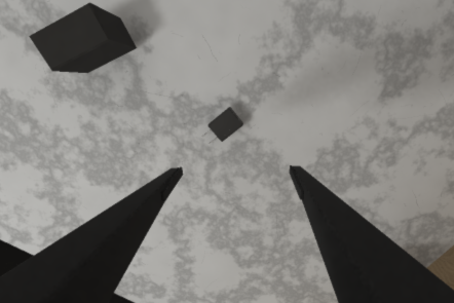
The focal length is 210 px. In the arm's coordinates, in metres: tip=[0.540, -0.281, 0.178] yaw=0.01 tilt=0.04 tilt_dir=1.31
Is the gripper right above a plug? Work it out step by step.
Plug: pixel (224, 124)
Spot straight below the gripper: (240, 137)
Gap right in the image ≈ -0.018 m
Gap up in the image ≈ 0.020 m
Image right, in the arm's axes = (cos(yaw), sin(yaw)) = (cos(0.01), sin(0.01)) = (1.000, 0.010)
Image up, in the arm's axes = (-sin(yaw), cos(yaw)) = (-0.010, 1.000)
Move = gap right × image right + gap up × image up = -0.018 × (1.000, 0.010) + 0.020 × (-0.010, 1.000) = (-0.018, 0.020) m
New position = tip + move = (0.540, -0.281) + (-0.018, 0.020) = (0.522, -0.261) m
Distance to move = √((-0.018)² + 0.020²) = 0.027 m
Lined up (within 0.02 m)? 0.027 ≥ 0.02, so no
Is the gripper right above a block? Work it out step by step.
Block: pixel (83, 40)
Spot straight below the gripper: (240, 137)
Gap right in the image ≈ -0.144 m
Gap up in the image ≈ 0.110 m
Image right, in the arm's axes = (cos(yaw), sin(yaw)) = (cos(0.01), sin(0.01)) = (1.000, 0.010)
Image up, in the arm's axes = (-sin(yaw), cos(yaw)) = (-0.010, 1.000)
Move = gap right × image right + gap up × image up = -0.144 × (1.000, 0.010) + 0.110 × (-0.010, 1.000) = (-0.145, 0.109) m
New position = tip + move = (0.540, -0.281) + (-0.145, 0.109) = (0.395, -0.172) m
Distance to move = √((-0.145)² + 0.109²) = 0.181 m
Lined up (within 0.02 m)? 0.181 ≥ 0.02, so no
